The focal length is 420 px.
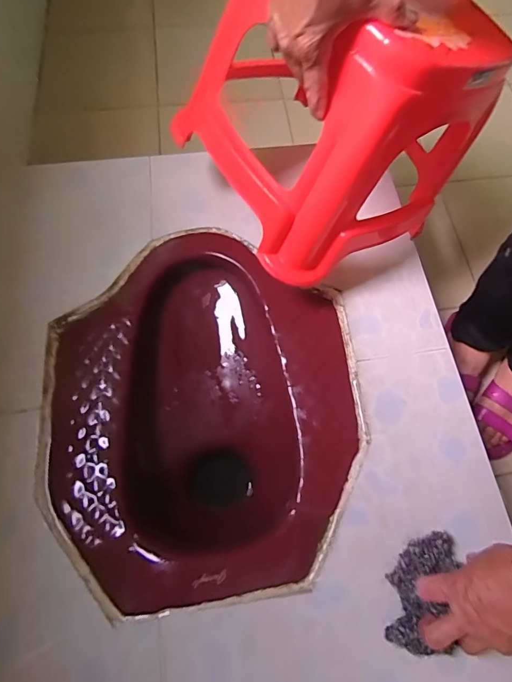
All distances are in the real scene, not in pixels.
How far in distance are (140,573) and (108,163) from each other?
0.589 metres

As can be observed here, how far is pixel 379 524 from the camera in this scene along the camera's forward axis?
48.3cm

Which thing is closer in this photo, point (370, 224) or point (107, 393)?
point (370, 224)

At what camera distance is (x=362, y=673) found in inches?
17.16

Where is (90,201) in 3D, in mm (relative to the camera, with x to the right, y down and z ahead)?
(-256, -228, 661)

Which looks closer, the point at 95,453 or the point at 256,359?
the point at 95,453

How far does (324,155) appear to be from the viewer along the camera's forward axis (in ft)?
1.331

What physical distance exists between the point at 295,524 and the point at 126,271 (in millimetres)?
409

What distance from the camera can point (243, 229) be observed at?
0.632m

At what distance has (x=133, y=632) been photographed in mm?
476

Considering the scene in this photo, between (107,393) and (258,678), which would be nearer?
(258,678)

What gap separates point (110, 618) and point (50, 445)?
0.200 metres

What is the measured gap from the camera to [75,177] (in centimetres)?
67.0

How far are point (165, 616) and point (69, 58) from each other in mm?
1220

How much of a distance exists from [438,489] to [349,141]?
0.402 meters

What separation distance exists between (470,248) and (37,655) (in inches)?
35.96

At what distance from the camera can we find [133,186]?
673 millimetres

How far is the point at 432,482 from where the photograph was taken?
19.41 inches

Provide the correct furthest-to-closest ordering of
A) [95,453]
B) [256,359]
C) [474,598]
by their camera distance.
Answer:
[256,359]
[95,453]
[474,598]

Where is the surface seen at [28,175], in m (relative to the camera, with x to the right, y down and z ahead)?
(-0.351, -0.266, 0.660)

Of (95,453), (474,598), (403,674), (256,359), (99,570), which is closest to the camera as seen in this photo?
(474,598)

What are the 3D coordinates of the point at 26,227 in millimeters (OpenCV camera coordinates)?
(-337, -176, 637)

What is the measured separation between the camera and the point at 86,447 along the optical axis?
545 millimetres
